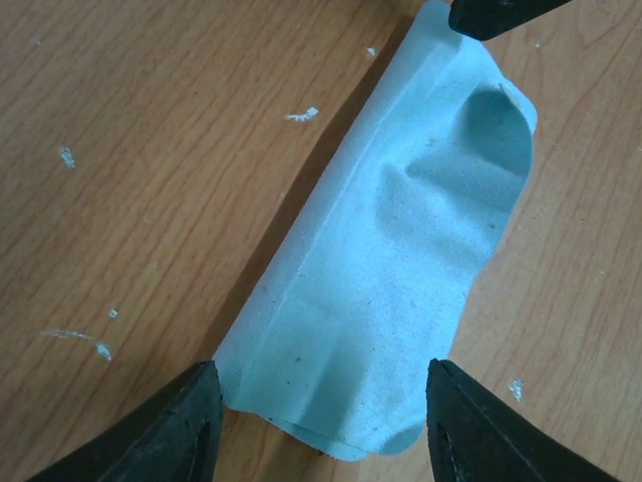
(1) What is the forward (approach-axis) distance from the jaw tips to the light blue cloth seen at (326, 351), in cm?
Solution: The light blue cloth is 1.9 centimetres ahead.
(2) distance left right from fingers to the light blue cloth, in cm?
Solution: Close to 0.1 centimetres to the right.
